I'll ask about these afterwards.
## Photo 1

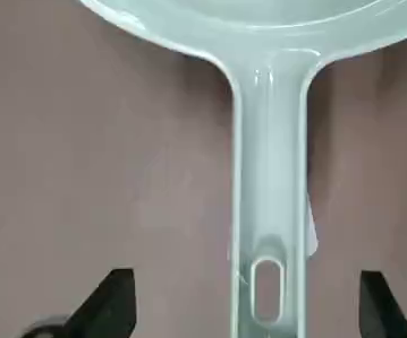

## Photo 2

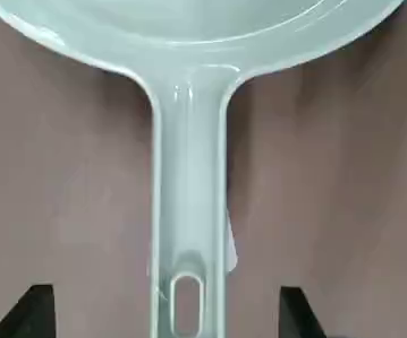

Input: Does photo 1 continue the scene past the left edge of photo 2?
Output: yes
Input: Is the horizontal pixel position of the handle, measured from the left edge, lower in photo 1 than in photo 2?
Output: no
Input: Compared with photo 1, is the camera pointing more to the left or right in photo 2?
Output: right
